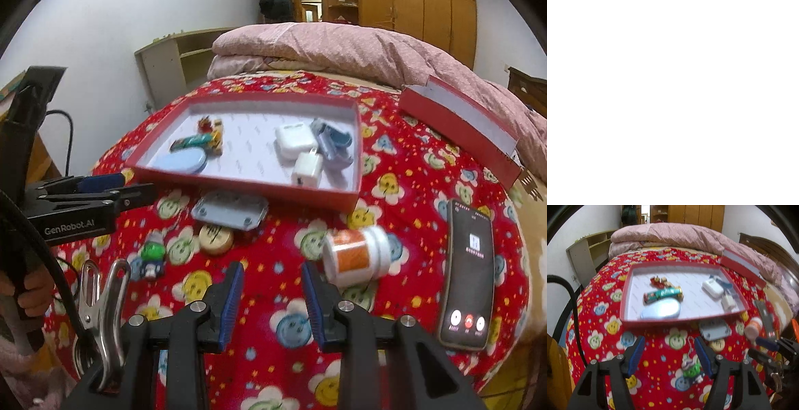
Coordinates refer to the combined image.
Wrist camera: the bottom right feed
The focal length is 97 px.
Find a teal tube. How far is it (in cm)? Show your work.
Pixel: (663, 295)
Opposite edges: (643, 298), (682, 291)
Span in pixels = sqrt((682 - 643)^2 + (298 - 291)^2) = 40 px
Real span: about 7.9 cm
Distance = focal length * real span / span in pixels = 97 * 7.9 / 40 = 19.2 cm
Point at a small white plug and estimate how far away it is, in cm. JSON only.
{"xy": [728, 302], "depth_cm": 18.8}
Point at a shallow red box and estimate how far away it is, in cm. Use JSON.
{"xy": [626, 293], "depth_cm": 18.3}
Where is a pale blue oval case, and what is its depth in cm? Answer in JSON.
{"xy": [662, 309], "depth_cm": 17.6}
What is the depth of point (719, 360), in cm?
6.7
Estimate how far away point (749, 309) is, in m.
0.214
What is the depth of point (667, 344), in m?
0.157
